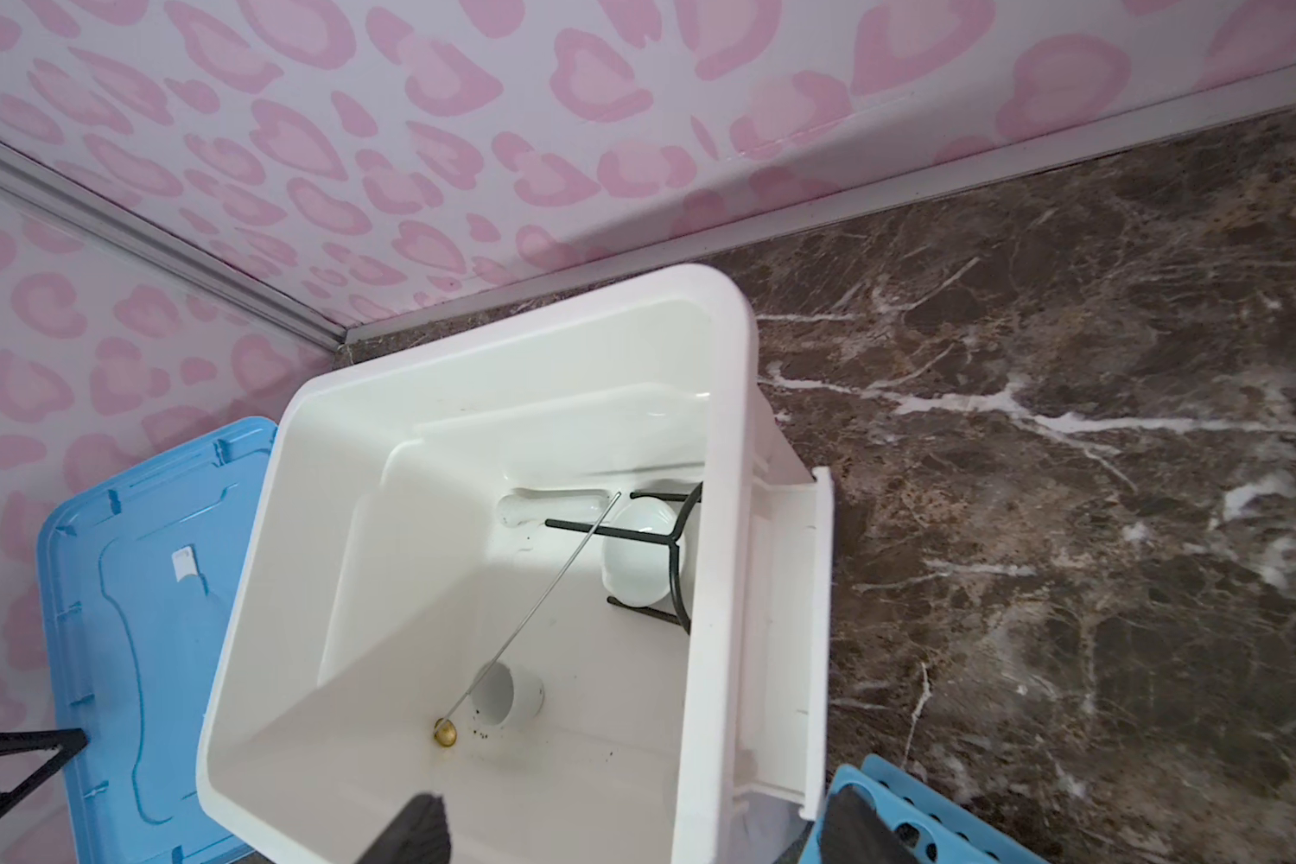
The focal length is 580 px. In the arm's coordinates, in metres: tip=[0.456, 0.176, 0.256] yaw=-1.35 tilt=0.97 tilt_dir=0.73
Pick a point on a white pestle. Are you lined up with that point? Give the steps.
White pestle: pixel (550, 511)
Going straight down, the gripper lands at: (909, 751)
Gap right in the image ≈ -0.229 m
Gap up in the image ≈ 0.154 m
Image right, in the arm's axes = (cos(yaw), sin(yaw)) = (cos(-1.35), sin(-1.35)) = (0.219, -0.976)
Image up, in the arm's axes = (-sin(yaw), cos(yaw)) = (0.976, 0.219)
Move = gap right × image right + gap up × image up = -0.229 × (0.219, -0.976) + 0.154 × (0.976, 0.219) = (0.100, 0.257) m
Target = tip + move = (0.456, 0.176) + (0.100, 0.257) = (0.556, 0.433) m
Distance to move = √(0.100² + 0.257²) = 0.276 m
Lined up (within 0.02 m)? 0.276 ≥ 0.02, so no
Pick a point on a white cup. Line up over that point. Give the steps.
White cup: pixel (510, 696)
Going straight down, the gripper lands at: (909, 751)
Gap right in the image ≈ -0.232 m
Gap up in the image ≈ 0.026 m
Image right, in the arm's axes = (cos(yaw), sin(yaw)) = (cos(-1.35), sin(-1.35)) = (0.219, -0.976)
Image up, in the arm's axes = (-sin(yaw), cos(yaw)) = (0.976, 0.219)
Move = gap right × image right + gap up × image up = -0.232 × (0.219, -0.976) + 0.026 × (0.976, 0.219) = (-0.025, 0.232) m
Target = tip + move = (0.456, 0.176) + (-0.025, 0.232) = (0.431, 0.408) m
Distance to move = √((-0.025)² + 0.232²) = 0.233 m
Already lined up (within 0.02 m)? 0.233 ≥ 0.02, so no
